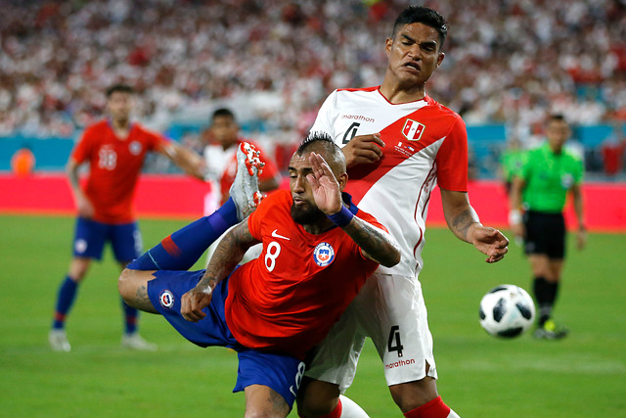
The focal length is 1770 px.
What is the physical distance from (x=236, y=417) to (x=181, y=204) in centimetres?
3402

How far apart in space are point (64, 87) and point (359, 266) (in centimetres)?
6058

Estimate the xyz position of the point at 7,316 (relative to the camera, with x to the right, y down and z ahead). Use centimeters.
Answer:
(-360, 127, 2084)

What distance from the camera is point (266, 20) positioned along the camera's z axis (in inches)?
2776

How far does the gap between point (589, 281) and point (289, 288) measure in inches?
762

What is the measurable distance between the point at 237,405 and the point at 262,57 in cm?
5252

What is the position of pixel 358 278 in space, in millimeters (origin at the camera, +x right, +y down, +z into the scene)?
(231, 353, 9016)

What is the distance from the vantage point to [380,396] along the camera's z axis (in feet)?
46.6

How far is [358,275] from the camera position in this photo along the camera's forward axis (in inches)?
354

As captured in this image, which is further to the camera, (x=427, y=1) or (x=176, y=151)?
(x=427, y=1)

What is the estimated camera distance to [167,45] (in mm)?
70500

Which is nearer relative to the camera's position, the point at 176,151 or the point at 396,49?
the point at 396,49

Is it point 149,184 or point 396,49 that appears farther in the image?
point 149,184

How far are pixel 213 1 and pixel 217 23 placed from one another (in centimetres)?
319

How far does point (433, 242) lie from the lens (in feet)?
124

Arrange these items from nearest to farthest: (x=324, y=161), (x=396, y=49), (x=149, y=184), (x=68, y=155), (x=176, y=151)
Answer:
1. (x=324, y=161)
2. (x=396, y=49)
3. (x=176, y=151)
4. (x=149, y=184)
5. (x=68, y=155)

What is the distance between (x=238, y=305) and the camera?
31.0 ft

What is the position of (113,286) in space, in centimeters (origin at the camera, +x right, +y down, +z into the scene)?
(-296, 115, 2634)

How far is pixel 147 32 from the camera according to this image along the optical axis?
239ft

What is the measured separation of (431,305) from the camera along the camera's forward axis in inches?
902

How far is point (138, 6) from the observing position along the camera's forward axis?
76250 mm

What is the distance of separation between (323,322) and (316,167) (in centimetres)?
136

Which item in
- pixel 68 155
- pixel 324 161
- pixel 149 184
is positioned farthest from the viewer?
pixel 68 155
